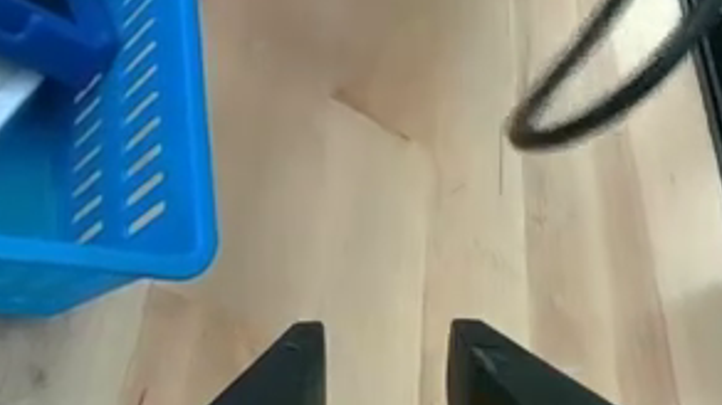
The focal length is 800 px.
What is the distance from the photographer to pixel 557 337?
288 mm

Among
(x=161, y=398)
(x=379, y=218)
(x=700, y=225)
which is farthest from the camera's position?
(x=700, y=225)

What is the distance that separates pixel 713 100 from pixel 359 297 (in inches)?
12.22

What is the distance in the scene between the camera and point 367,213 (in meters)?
0.262

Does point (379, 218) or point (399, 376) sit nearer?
point (399, 376)

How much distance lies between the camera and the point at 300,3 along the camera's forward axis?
294 millimetres

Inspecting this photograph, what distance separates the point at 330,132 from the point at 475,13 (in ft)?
0.409

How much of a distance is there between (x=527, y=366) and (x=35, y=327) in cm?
13.2

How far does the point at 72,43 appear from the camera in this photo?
0.614 ft

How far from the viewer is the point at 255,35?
0.272m

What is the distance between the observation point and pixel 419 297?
0.257 metres

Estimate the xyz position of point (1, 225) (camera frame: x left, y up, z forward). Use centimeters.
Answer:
(8.6, -0.6, 18.5)

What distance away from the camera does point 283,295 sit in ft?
0.744

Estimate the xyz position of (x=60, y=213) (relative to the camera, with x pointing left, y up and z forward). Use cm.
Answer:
(7.4, -0.3, 19.3)

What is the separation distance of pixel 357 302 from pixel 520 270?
7.9cm

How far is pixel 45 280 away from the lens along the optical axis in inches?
5.71

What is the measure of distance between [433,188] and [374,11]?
0.080m

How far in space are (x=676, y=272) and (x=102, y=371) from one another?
259 mm

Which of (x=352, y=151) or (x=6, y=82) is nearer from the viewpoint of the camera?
(x=6, y=82)

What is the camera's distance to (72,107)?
0.205 m

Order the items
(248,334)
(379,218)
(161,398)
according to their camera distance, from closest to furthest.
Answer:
(161,398) < (248,334) < (379,218)

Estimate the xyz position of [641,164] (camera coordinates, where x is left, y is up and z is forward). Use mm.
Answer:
(-131, 18, 382)

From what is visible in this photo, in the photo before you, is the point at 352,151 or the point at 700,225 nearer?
the point at 352,151
